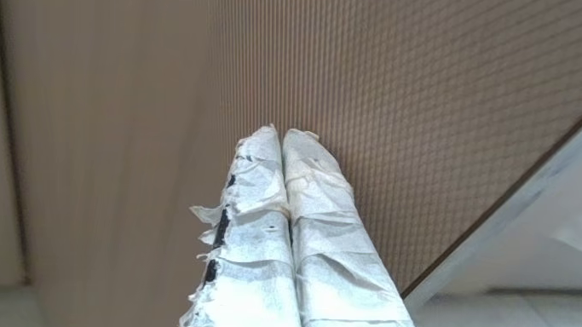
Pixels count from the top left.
Q: Point (25, 295) or point (0, 245): which one is farther away from the camera?
A: point (25, 295)
Q: Point (10, 220) or point (544, 224): which one is farther away from the camera?
A: point (544, 224)
Q: Please tell me the depth of point (526, 252) as seen from the camera. In m, please.
A: 0.989 m
